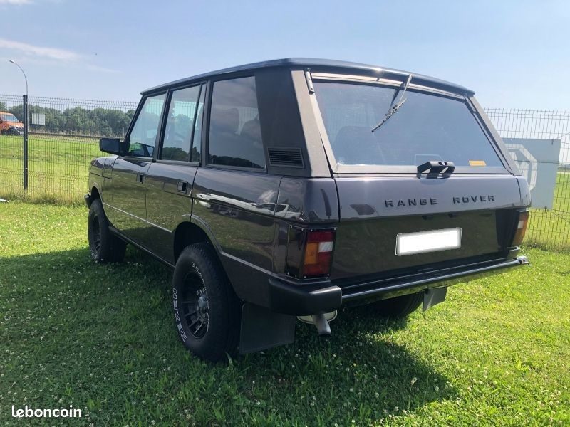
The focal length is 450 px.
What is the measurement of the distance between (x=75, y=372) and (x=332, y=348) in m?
1.76

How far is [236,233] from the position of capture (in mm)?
2619

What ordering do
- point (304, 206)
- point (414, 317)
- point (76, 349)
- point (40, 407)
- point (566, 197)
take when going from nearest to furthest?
point (304, 206) → point (40, 407) → point (76, 349) → point (414, 317) → point (566, 197)

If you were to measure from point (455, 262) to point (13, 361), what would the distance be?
2.99 m

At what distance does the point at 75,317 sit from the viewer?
3.79 metres

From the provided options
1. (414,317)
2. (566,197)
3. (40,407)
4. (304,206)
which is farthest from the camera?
(566,197)

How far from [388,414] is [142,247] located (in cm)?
257

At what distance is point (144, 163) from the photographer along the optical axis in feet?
13.1

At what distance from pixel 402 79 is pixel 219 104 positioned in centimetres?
122

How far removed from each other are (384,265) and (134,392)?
5.49 feet

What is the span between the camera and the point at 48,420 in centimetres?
247

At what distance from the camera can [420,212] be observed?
2523mm

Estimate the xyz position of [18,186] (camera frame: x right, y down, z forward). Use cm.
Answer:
(-592, -59, 1004)

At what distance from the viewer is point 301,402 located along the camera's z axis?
8.79 ft

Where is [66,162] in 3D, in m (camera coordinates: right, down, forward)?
(-5.40, -1.26, 11.17)

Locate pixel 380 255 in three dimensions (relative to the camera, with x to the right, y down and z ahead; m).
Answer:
(0.53, 0.23, 2.50)

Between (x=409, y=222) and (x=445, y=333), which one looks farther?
(x=445, y=333)

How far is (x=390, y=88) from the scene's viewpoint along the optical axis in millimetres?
2879

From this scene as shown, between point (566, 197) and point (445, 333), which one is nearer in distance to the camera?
point (445, 333)

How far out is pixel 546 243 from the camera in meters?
7.20

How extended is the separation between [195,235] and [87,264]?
251 cm

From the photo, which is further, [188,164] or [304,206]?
[188,164]

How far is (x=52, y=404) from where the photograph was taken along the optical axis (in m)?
2.60
